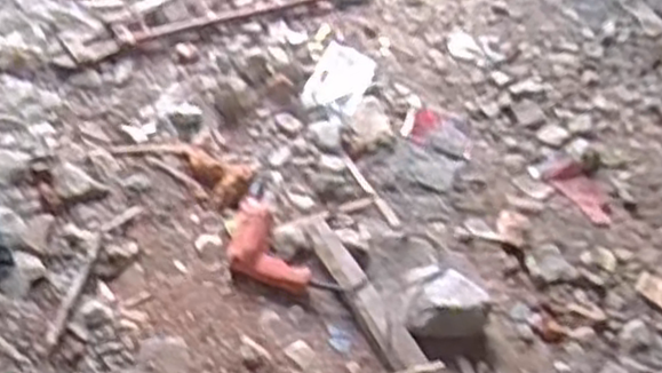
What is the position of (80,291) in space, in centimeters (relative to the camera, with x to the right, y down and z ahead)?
(-47.0, 19.6, 153.9)

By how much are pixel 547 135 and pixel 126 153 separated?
0.962 m

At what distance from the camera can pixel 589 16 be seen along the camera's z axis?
230.4 cm

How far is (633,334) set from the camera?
5.559 ft

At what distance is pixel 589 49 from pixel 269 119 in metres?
0.877

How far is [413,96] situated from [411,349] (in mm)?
715

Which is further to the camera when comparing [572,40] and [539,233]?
[572,40]

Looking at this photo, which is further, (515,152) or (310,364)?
(515,152)

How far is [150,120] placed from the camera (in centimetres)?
183.9

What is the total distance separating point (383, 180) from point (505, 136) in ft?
1.080

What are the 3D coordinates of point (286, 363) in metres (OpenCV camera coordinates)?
(-0.083, 0.323, 1.520)

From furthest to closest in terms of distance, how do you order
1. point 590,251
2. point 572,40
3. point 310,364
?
1. point 572,40
2. point 590,251
3. point 310,364

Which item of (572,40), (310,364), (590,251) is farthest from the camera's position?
(572,40)

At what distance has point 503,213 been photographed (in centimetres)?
183.8

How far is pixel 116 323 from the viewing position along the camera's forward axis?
1513 millimetres

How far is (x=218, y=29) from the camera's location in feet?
6.820

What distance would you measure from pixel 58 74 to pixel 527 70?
3.694 ft

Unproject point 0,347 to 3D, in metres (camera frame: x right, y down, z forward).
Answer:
(-0.589, 0.286, 1.446)

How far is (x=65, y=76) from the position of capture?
6.195 ft

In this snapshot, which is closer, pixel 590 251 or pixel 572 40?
pixel 590 251

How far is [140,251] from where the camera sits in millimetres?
1626

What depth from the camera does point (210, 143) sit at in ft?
5.987

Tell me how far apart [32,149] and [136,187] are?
229 mm
